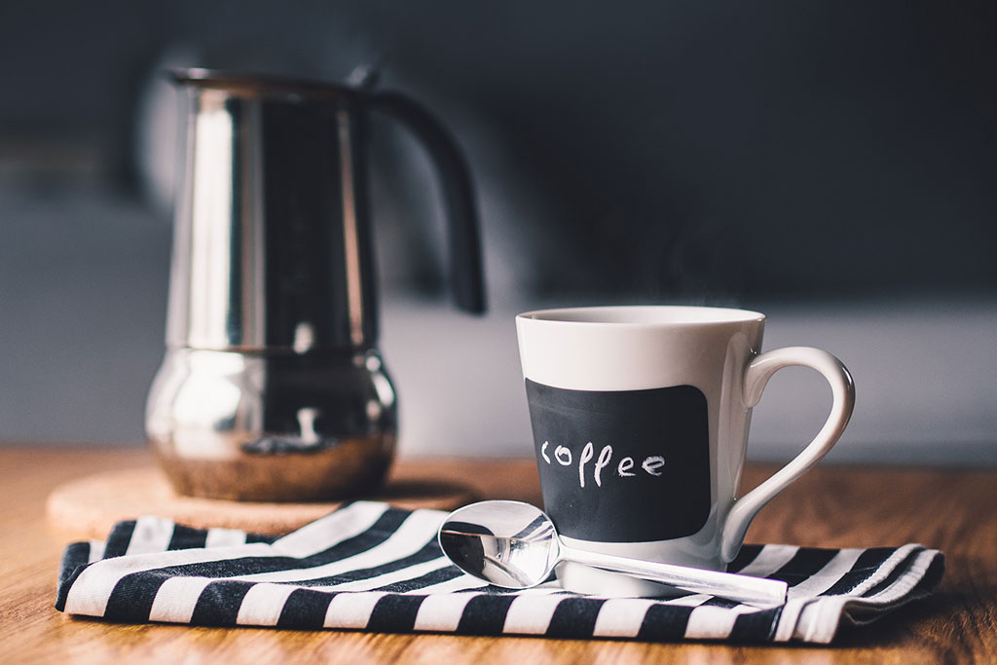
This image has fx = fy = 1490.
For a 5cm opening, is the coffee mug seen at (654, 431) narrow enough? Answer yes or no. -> no
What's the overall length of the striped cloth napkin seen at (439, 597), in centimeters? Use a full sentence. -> In real life, the striped cloth napkin seen at (439, 597) is about 29.6cm long.
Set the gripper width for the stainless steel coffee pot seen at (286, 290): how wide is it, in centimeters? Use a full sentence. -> The real-world width of the stainless steel coffee pot seen at (286, 290) is close to 13.7cm.
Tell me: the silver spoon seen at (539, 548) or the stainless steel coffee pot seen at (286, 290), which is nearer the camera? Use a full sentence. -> Of the silver spoon seen at (539, 548) and the stainless steel coffee pot seen at (286, 290), the shallower in depth is the silver spoon.
